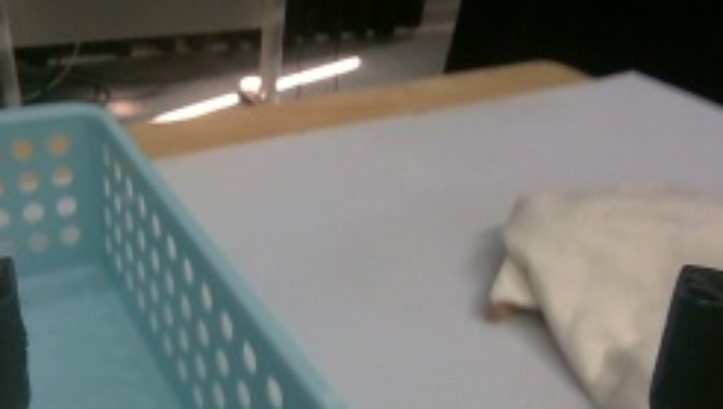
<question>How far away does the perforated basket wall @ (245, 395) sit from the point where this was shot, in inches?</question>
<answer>It's roughly 7 in from the lens.</answer>
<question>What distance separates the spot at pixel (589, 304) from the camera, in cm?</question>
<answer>I'd estimate 31 cm.</answer>
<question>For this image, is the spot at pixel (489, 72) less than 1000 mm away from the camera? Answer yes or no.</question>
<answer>Yes.</answer>
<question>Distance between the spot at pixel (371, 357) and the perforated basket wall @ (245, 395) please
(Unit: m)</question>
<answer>0.11 m or so.</answer>
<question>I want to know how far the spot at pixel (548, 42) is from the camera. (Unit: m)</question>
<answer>The spot at pixel (548, 42) sits about 1.53 m away.</answer>
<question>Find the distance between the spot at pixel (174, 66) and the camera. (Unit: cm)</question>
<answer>Roughly 218 cm from the viewpoint.</answer>
